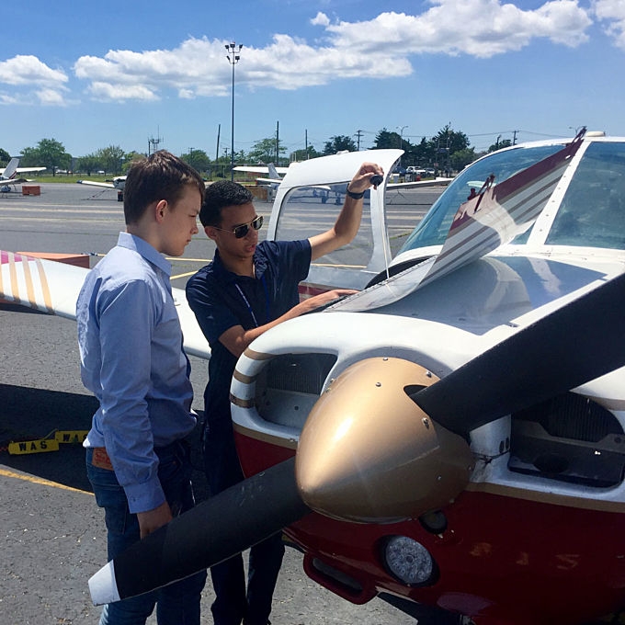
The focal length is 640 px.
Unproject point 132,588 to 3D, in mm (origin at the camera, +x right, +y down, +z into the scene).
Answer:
(-546, 839, 1936)

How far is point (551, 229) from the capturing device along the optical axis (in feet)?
8.59

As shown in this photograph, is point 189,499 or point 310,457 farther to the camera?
point 189,499

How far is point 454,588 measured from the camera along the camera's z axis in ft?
5.90

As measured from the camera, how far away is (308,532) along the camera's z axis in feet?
6.54

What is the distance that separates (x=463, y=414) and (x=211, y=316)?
4.08ft

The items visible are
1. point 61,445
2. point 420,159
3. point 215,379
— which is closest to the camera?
point 215,379

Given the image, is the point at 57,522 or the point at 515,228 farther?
the point at 57,522

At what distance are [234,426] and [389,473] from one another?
2.61 feet

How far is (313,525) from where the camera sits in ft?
6.46

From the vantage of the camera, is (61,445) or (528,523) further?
(61,445)

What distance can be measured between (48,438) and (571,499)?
4172mm

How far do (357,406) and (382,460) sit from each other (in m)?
0.13

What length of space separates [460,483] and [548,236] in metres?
1.40

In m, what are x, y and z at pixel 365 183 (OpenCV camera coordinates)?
(0.26, -0.63, 3.12)

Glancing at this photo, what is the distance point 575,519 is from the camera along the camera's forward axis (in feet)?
5.12

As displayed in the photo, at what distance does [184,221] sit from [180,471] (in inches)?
34.1

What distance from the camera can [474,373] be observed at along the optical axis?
1.51 metres

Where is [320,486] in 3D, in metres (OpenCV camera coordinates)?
(0.02, 0.39, 1.43)

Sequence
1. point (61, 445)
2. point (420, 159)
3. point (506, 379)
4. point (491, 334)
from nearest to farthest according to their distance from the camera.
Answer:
point (506, 379)
point (491, 334)
point (61, 445)
point (420, 159)

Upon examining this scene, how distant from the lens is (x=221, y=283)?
255cm

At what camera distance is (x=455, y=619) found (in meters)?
2.83

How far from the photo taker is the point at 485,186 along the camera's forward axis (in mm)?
1995
